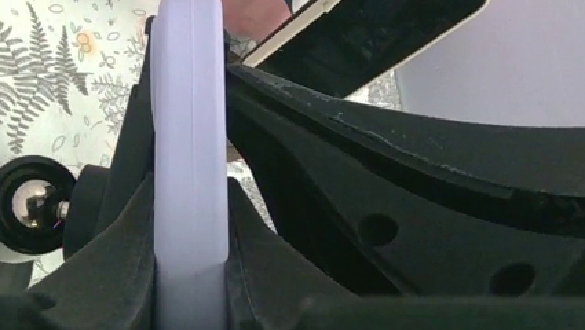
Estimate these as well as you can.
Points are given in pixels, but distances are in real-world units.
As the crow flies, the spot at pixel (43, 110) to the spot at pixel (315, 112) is 10 inches.
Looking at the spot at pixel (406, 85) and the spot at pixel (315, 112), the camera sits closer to the spot at pixel (315, 112).
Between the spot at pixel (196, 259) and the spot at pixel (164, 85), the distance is 1 inch.
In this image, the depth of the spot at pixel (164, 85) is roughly 4 inches.
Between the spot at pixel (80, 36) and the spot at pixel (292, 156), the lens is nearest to the spot at pixel (292, 156).
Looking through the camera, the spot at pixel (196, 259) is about 4 inches away.
